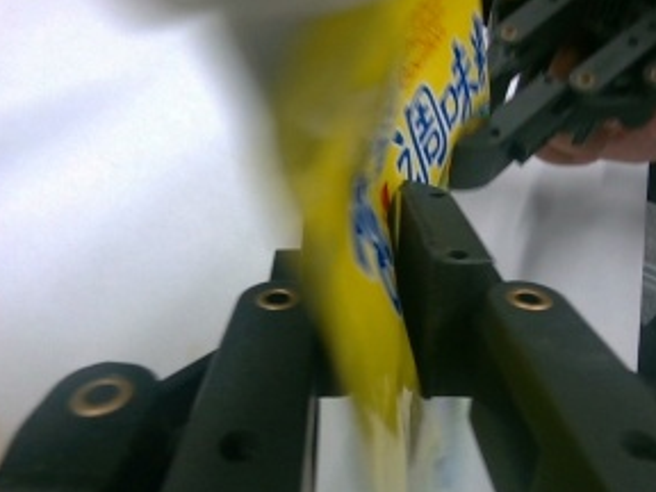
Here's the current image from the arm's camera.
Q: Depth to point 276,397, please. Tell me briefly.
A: Looks like 59 millimetres.
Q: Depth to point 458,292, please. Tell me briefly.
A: Looks like 81 millimetres.
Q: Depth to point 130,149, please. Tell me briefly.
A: Looks like 276 millimetres.
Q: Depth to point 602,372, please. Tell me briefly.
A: Looks like 60 millimetres.
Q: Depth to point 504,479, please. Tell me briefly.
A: Looks like 69 millimetres.
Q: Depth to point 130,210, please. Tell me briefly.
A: Looks like 243 millimetres.
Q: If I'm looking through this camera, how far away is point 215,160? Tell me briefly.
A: About 279 millimetres from the camera.
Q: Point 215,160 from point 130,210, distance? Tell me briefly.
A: 57 millimetres or so.
